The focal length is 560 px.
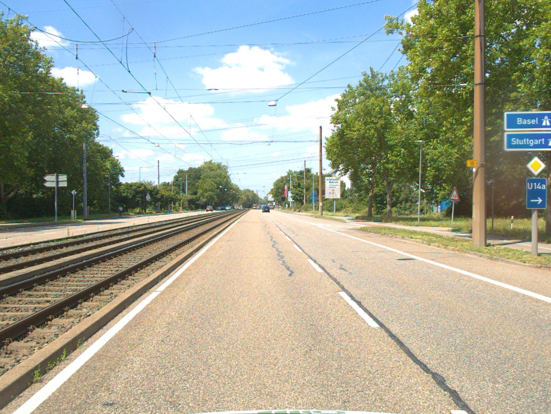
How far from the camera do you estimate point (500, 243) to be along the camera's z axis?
22720 mm

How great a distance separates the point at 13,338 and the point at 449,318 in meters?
5.72

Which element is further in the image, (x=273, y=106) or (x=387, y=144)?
(x=387, y=144)

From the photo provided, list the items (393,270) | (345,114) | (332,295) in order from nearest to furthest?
(332,295) → (393,270) → (345,114)

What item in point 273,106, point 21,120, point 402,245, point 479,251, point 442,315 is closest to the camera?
point 442,315

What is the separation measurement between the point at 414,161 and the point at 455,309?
42.4m

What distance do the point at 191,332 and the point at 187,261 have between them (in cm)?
840

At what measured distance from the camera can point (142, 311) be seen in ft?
26.1

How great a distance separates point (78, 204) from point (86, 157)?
6374 millimetres

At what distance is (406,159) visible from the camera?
48044mm

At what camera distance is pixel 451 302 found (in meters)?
9.11

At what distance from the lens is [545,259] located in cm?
1564

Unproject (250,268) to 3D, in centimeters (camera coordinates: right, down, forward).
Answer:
(-60, 143, 1355)

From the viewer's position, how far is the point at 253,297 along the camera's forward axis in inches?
369

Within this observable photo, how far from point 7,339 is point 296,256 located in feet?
37.1

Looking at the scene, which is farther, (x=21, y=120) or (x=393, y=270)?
(x=21, y=120)

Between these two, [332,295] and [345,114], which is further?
[345,114]

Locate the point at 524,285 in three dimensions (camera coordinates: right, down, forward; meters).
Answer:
(4.97, 1.50, 11.11)

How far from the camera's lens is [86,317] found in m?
7.63

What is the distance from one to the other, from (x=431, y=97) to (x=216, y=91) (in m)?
12.5

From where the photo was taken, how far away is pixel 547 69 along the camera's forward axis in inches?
728

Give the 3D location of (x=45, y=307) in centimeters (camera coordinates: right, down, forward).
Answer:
(-372, 154, 899)

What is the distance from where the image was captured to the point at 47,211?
253ft
